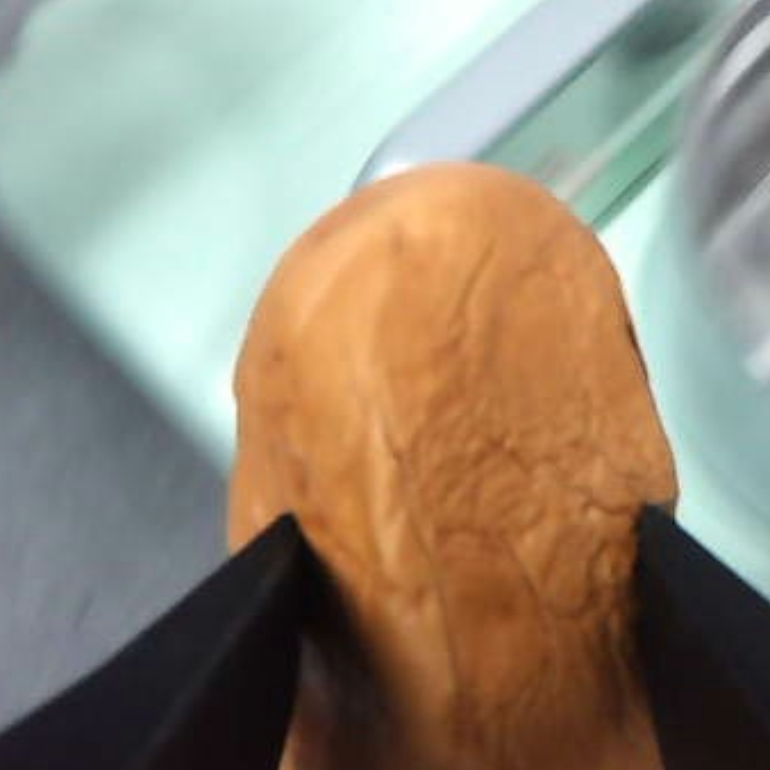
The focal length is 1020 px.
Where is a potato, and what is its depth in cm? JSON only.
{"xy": [448, 489], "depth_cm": 10.5}
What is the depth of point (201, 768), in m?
0.086
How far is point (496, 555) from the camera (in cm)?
10.5
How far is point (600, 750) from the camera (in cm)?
10.6
